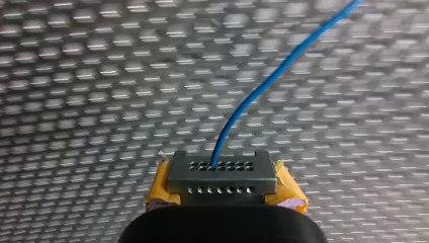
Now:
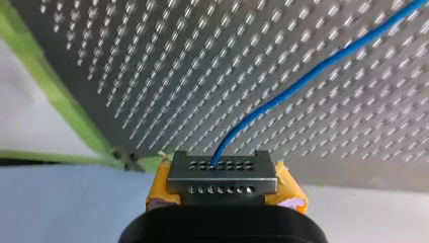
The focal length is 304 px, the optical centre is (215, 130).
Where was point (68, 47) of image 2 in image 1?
out of view
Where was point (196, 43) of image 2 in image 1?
out of view
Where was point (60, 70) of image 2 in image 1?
out of view
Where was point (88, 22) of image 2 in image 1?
out of view
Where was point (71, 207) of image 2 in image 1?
out of view
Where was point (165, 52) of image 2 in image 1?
out of view
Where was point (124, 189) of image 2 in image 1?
out of view
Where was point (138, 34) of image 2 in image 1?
out of view
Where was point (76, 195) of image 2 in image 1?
out of view
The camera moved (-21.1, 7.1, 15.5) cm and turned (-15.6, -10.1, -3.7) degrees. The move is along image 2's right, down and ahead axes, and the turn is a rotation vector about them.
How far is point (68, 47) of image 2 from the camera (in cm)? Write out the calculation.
Match in image 1: out of view, so can't triangulate
Depth by eye ≈ 31.1 cm
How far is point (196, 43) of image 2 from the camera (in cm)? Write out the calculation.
Match in image 1: out of view, so can't triangulate
Depth by eye ≈ 26.7 cm
